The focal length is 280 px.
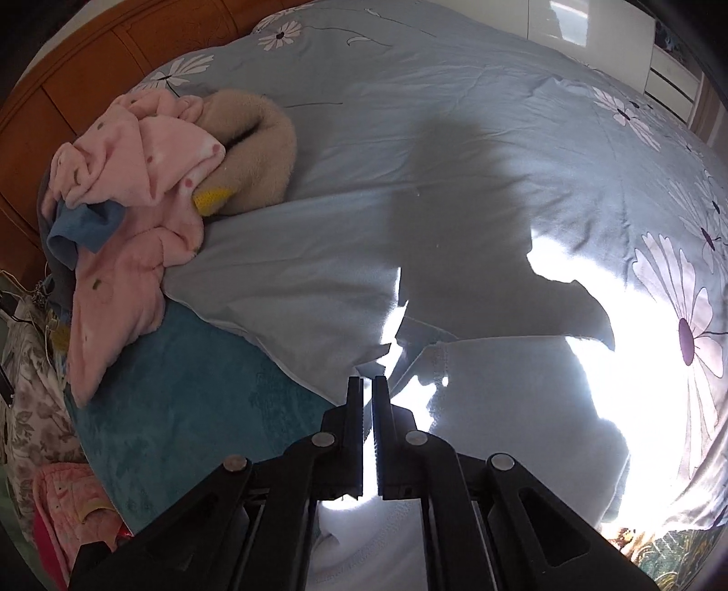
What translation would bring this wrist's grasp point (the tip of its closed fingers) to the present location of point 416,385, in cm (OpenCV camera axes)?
(3.0, 0.6, 3.0)

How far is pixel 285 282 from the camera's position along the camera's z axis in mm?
209

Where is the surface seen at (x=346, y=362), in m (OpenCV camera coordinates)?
(-0.011, 0.031, 0.176)

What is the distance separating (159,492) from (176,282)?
0.217 meters

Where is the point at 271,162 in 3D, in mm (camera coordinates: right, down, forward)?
(-97, -161, 255)

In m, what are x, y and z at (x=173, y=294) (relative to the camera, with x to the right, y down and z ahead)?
(-0.200, -0.019, 0.245)

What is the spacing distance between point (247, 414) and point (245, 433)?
0.015m

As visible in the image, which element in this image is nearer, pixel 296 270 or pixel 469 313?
pixel 469 313

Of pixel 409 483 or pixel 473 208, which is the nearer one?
pixel 409 483

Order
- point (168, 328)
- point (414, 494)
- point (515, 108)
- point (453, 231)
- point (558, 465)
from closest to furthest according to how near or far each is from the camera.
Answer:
point (414, 494), point (558, 465), point (453, 231), point (168, 328), point (515, 108)

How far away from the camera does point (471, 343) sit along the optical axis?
162 millimetres

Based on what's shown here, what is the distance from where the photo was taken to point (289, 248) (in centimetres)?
22.3

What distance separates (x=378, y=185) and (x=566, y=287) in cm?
18.3

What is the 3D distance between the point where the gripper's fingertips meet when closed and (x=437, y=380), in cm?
5.2

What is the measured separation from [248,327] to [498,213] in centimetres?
22.3

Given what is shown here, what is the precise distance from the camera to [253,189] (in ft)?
0.841

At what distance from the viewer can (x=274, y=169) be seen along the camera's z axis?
0.852ft

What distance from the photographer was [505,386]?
14.9cm

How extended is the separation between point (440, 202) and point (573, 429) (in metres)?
0.201

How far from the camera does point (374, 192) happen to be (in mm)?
236

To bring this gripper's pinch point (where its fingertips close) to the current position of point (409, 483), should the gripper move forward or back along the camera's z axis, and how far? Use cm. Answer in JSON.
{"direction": "back", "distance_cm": 6.3}

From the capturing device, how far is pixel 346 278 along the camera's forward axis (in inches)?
7.88

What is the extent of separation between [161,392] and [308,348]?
0.555 ft

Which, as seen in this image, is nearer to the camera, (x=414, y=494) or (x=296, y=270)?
(x=414, y=494)

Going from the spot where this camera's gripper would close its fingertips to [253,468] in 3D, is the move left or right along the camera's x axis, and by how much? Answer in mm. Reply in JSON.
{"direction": "left", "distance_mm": 33}

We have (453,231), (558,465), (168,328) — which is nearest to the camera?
(558,465)

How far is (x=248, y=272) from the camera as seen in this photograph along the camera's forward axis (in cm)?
22.1
